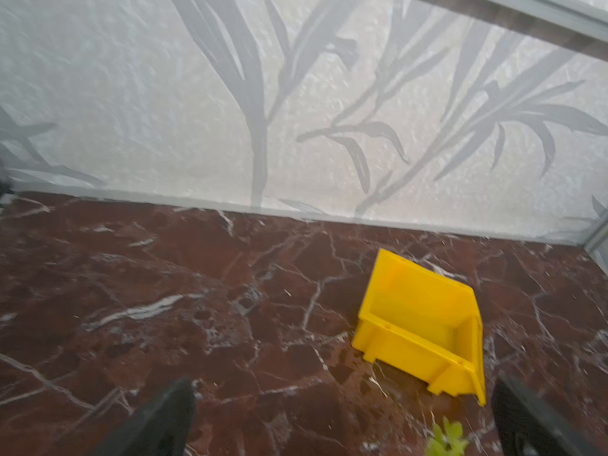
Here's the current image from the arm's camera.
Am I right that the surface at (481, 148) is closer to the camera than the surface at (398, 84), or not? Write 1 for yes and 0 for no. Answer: 0
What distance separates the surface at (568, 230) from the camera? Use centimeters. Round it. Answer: 70 cm
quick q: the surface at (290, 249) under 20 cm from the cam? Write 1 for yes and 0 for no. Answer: 0
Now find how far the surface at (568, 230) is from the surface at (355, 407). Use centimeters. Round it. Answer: 72 cm
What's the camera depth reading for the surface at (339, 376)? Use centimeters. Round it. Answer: 38 cm
